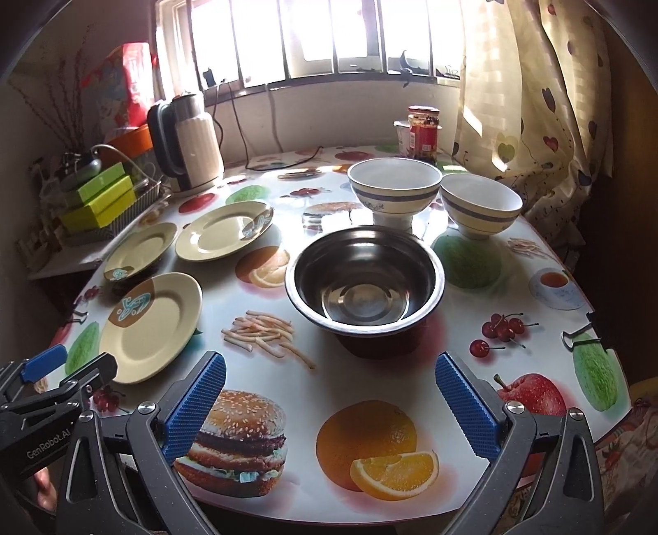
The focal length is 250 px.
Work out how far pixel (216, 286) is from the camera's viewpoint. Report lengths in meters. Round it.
0.26 metres
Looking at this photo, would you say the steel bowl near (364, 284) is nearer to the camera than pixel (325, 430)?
no
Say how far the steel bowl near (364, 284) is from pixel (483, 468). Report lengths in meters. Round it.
0.19 metres
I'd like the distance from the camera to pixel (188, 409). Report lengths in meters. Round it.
0.07 metres
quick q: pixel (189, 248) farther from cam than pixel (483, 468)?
yes
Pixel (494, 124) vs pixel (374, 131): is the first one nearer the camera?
yes
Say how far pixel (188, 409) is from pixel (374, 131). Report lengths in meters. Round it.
0.76 metres
